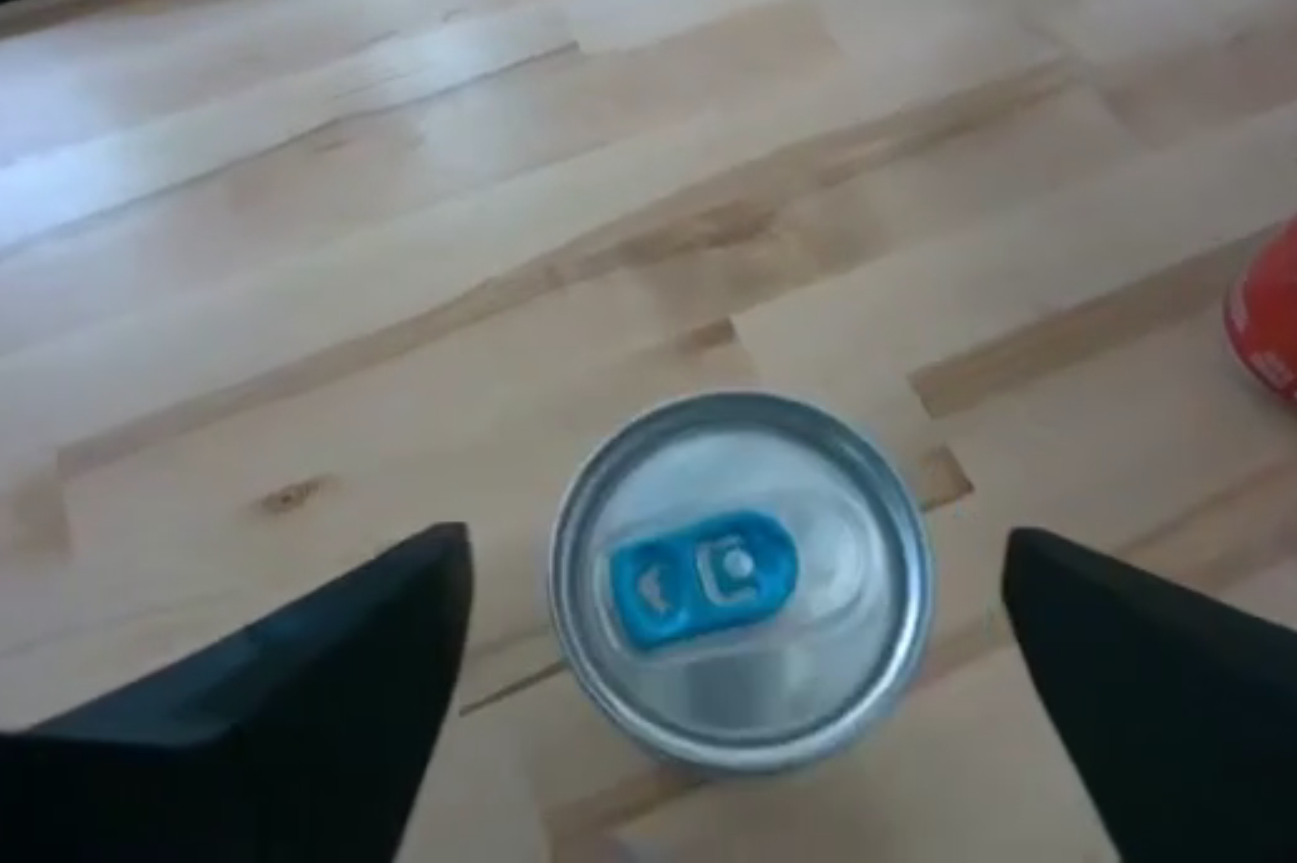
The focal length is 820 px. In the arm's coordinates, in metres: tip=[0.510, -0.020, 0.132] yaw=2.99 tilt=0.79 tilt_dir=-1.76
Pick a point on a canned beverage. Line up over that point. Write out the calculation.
Canned beverage: pixel (756, 678)
Spot straight below the gripper: (710, 637)
Gap right in the image ≈ 0.009 m
Gap up in the image ≈ -0.008 m
Image right, in the arm's axes = (cos(yaw), sin(yaw)) = (cos(2.99), sin(2.99)) = (-0.989, 0.151)
Image up, in the arm's axes = (-sin(yaw), cos(yaw)) = (-0.151, -0.989)
Move = gap right × image right + gap up × image up = 0.009 × (-0.989, 0.151) + (-0.008) × (-0.151, -0.989) = (-0.008, 0.009) m
New position = tip + move = (0.510, -0.020) + (-0.008, 0.009) = (0.502, -0.011) m
Length of the move = √((-0.008)² + 0.009²) = 0.012 m
Lined up to begin with (within 0.02 m)? 0.012 < 0.02, so yes
